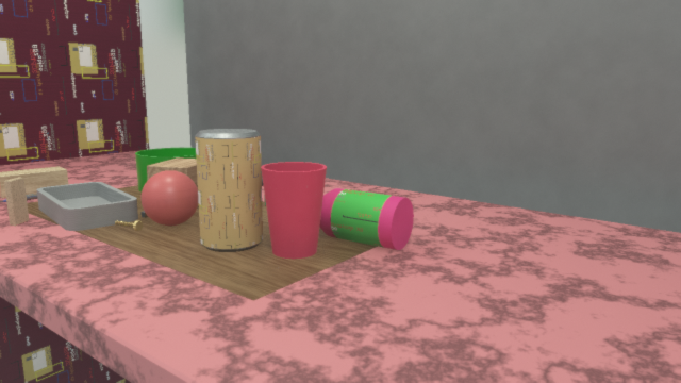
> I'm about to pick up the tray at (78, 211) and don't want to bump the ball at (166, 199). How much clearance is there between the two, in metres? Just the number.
0.021
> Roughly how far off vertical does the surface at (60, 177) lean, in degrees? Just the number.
0
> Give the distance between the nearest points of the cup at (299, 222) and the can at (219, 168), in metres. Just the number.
0.008
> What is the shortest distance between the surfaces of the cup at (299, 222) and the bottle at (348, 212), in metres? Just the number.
0.014
